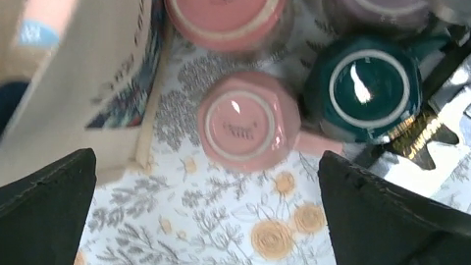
(1) If this photo were mirrored left-to-right, would the small pink mug at pixel (250, 123) then appear to the left of the dark green mug at pixel (361, 93)?
Solution: No
(2) Suppose something hits the dark green mug at pixel (361, 93) on the side next to the small pink mug at pixel (250, 123). Does the dark green mug at pixel (361, 93) move right or left in the image?
Solution: Right
(3) In a horizontally flipped print of this photo, which half, right or left, should you tell a friend to check for the part of the cloth bag at pixel (91, 95)?
Solution: Right
